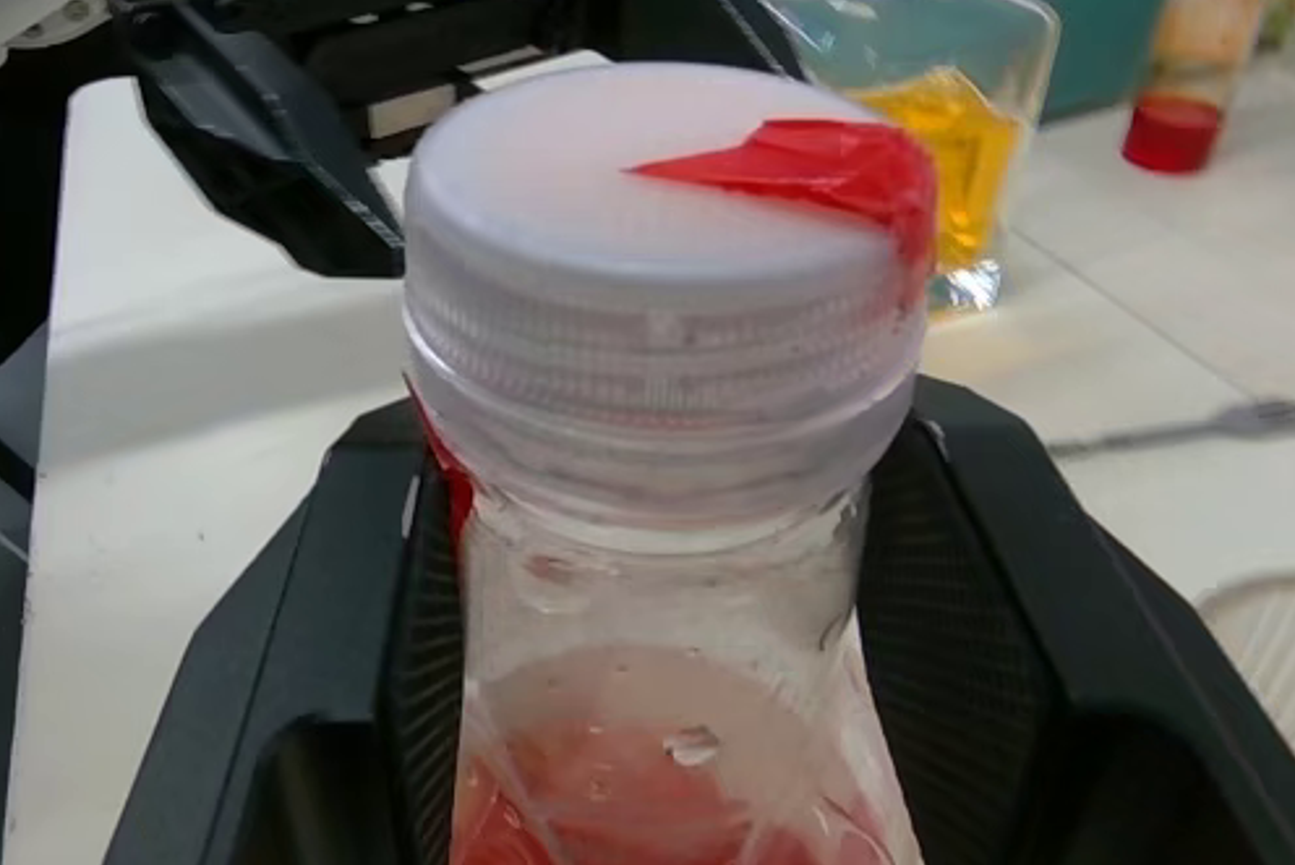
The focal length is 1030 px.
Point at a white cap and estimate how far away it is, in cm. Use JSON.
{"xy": [643, 351], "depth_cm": 6.2}
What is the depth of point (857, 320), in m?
0.064
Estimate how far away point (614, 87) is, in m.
0.088
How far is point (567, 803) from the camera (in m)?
0.094
